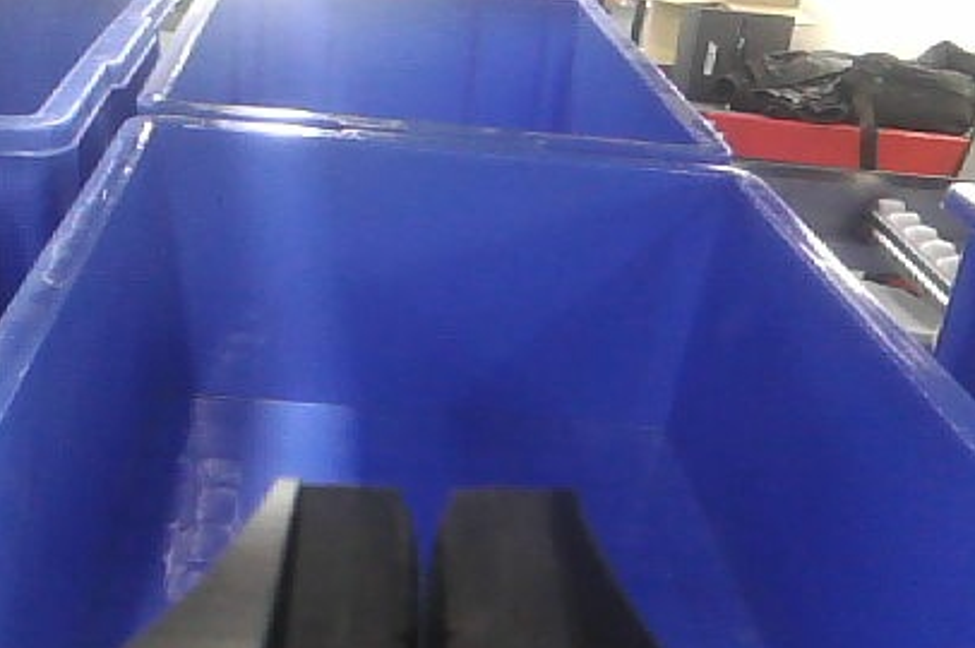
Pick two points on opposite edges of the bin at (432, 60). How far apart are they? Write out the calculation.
Physical span ≈ 33.8 cm
Edges: (176, 38), (666, 80)
Span in pixels = √((666 - 176)² + (80 - 38)²) = 492 px
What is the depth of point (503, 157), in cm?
65.2
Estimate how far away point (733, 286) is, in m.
0.634
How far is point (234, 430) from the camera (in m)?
0.669
